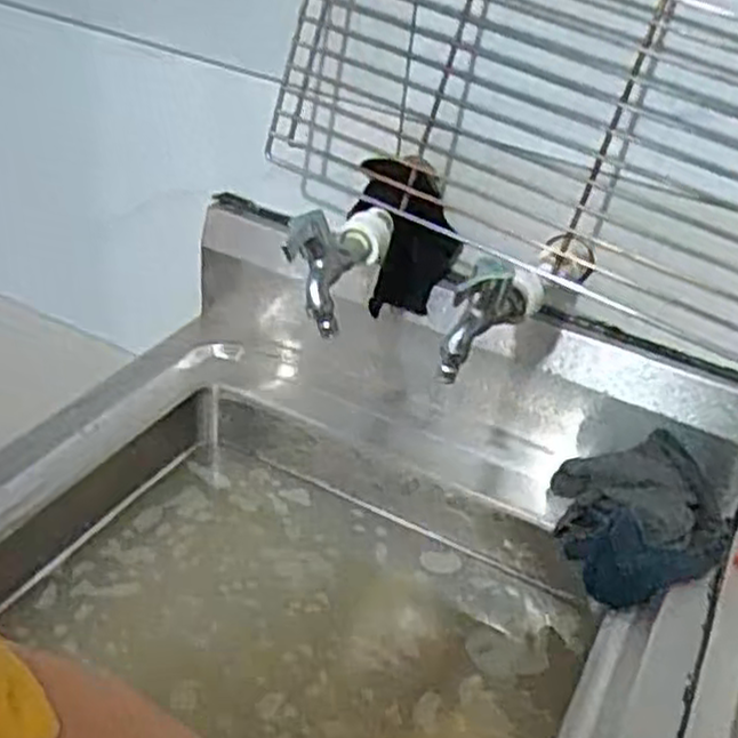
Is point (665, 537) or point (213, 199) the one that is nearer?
point (665, 537)

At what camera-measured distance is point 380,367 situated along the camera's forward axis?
38.30 inches

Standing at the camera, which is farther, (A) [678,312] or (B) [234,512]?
(B) [234,512]

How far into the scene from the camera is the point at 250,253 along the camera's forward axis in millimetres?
996

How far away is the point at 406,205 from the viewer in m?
0.796

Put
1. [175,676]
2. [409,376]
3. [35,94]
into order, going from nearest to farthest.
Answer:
[175,676] < [409,376] < [35,94]

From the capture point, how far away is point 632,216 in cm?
76.8

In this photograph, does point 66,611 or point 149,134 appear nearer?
point 66,611

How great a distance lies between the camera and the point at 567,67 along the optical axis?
0.696 metres

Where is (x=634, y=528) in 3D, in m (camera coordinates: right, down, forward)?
(0.232, 0.139, 0.762)

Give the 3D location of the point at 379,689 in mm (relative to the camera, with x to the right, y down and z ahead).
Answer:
(9, 273, 742)

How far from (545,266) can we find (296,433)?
1.064 feet

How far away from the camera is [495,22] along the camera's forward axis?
28.87 inches

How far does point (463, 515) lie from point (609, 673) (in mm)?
230

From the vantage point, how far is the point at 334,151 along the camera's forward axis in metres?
0.829

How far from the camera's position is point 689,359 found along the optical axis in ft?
2.666

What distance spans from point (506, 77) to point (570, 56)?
0.058 m

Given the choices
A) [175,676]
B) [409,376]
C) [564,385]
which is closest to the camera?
[175,676]

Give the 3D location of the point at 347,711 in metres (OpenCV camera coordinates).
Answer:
(-0.018, 0.284, 0.723)

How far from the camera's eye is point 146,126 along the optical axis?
104.3cm

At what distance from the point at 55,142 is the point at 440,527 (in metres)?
0.732

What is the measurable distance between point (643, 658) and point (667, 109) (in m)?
0.439

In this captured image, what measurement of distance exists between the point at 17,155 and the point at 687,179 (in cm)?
90.2
